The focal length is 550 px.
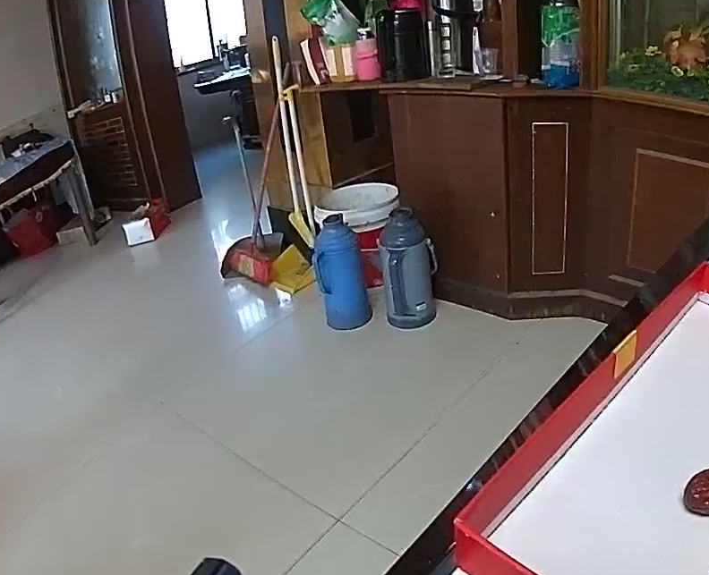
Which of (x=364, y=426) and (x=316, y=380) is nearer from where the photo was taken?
(x=364, y=426)

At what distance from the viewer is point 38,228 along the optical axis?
3.48 m

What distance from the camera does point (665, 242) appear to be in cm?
136.5

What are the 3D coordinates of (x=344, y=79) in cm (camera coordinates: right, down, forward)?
(-6.2, -72.0, 180.9)

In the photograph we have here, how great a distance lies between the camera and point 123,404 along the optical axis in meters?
1.69

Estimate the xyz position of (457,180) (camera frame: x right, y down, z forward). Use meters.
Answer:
(0.294, -0.328, 1.618)

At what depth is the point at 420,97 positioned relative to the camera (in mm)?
1574

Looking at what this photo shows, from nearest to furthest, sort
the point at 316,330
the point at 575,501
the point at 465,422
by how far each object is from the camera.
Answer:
the point at 575,501
the point at 465,422
the point at 316,330

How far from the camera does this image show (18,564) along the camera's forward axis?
116.1 cm

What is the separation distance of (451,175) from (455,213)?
4.85 inches

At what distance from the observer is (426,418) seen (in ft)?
4.54

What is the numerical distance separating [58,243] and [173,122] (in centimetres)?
117.9

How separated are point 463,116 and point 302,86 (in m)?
0.70

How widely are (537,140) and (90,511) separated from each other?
5.181ft

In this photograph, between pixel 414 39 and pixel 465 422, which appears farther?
pixel 414 39

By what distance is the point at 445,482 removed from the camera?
1.19 meters

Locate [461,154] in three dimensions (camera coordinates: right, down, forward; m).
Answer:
(0.294, -0.396, 1.561)

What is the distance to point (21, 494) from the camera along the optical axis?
140.2 cm

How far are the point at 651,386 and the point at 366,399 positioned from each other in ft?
4.18

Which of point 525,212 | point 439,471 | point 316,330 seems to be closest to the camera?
point 439,471

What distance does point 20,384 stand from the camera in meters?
1.98

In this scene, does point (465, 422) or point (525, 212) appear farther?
point (525, 212)

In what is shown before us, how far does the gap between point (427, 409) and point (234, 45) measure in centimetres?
433.1
